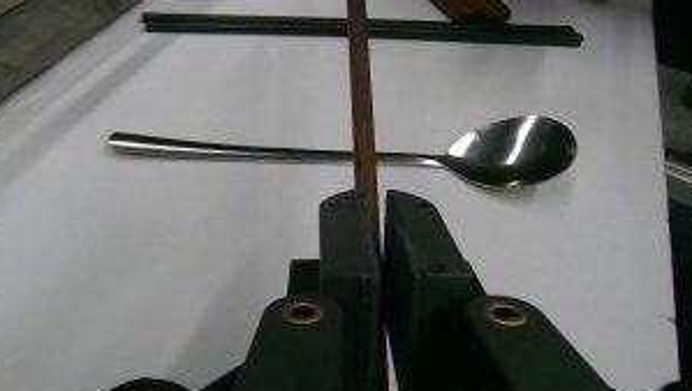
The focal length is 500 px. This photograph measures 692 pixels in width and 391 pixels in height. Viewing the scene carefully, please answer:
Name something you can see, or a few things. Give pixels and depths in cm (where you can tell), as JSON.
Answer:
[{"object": "steel spoon", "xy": [348, 151]}, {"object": "brown wooden chopstick", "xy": [359, 75], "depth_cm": 12.8}]

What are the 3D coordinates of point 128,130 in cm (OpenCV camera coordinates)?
(-8.6, -2.6, 19.6)

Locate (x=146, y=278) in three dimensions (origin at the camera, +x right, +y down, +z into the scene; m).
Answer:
(-0.064, 0.027, 0.159)

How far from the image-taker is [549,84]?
264mm

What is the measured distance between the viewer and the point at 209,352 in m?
0.148

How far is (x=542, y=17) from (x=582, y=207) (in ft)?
0.479

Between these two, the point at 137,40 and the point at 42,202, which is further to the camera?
the point at 137,40

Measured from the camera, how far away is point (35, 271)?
0.504ft

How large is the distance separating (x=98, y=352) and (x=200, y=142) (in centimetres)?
8.7

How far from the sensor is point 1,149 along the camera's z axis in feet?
0.590

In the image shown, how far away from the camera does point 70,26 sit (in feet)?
0.683

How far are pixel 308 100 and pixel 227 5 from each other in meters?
0.080

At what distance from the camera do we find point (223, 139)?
20.2 centimetres

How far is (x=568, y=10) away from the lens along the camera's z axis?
1.039ft

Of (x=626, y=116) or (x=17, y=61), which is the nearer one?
(x=17, y=61)

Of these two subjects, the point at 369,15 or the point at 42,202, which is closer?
the point at 42,202

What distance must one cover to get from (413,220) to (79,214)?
5.12 inches

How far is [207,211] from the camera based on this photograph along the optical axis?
0.588 feet
